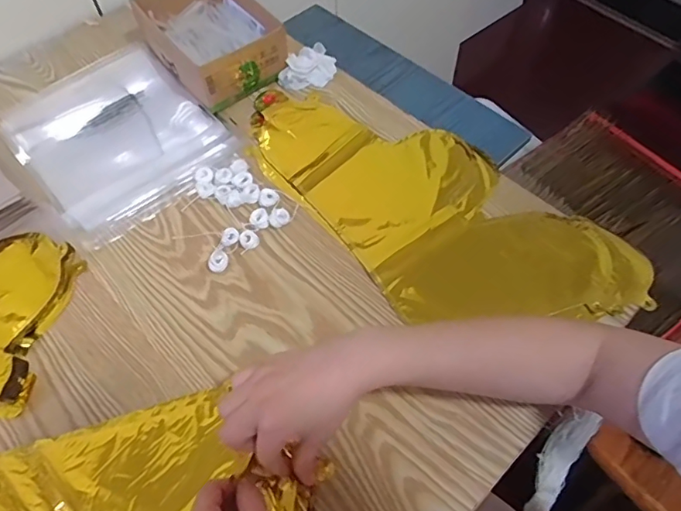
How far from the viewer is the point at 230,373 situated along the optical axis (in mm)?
471

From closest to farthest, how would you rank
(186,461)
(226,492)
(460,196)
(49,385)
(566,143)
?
(226,492)
(186,461)
(49,385)
(460,196)
(566,143)

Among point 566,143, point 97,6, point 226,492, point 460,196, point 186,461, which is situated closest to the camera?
point 226,492

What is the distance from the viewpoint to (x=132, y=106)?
25.81 inches

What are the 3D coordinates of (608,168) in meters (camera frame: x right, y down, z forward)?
(0.526, -0.171, 1.008)

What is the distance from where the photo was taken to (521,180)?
0.940 meters

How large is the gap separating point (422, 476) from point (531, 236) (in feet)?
0.867

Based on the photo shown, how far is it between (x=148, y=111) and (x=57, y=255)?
23.4 cm

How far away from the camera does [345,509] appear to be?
1.341 feet

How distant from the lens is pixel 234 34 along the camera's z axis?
26.79 inches

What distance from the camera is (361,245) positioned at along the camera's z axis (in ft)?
1.788

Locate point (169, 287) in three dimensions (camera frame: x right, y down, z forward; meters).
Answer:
(-0.173, 0.033, 0.521)

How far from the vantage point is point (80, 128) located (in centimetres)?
63.3

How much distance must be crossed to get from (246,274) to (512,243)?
0.906 ft

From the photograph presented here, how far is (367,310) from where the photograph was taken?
0.505m

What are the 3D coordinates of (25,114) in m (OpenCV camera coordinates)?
(-0.387, -0.174, 0.632)

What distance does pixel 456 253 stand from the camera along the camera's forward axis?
53.8 centimetres

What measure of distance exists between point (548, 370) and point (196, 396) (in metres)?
0.298

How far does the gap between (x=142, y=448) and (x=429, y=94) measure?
1.899 feet

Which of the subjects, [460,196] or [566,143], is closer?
[460,196]

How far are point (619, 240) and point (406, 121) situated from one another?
0.928 ft

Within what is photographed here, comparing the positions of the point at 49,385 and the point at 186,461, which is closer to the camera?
the point at 186,461
